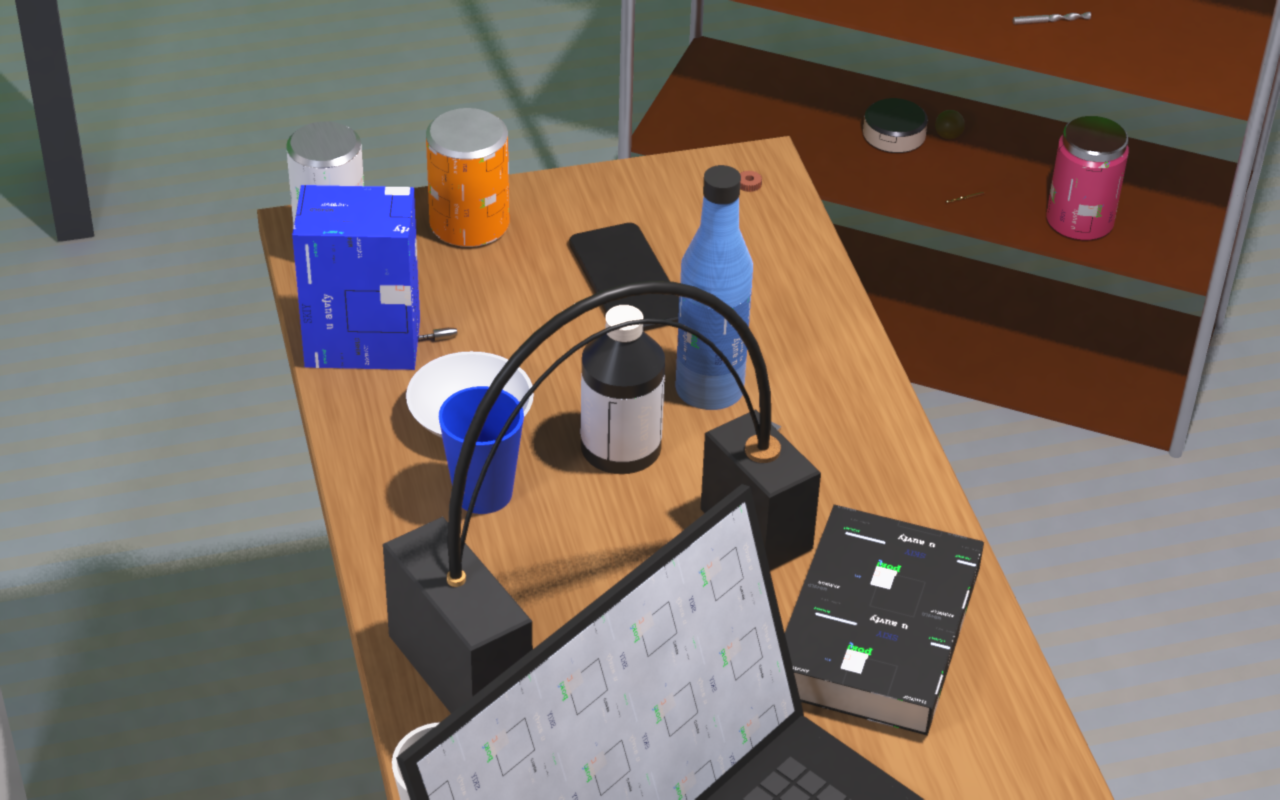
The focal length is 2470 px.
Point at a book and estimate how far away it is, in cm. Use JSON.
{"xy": [881, 617], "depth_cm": 191.5}
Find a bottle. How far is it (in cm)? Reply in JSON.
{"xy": [622, 397], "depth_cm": 200.8}
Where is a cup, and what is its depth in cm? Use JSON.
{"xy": [505, 457], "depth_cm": 198.6}
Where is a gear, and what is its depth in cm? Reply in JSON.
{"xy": [750, 181], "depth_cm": 234.9}
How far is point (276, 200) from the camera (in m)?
3.674
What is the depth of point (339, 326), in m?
2.121
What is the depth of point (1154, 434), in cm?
334.2
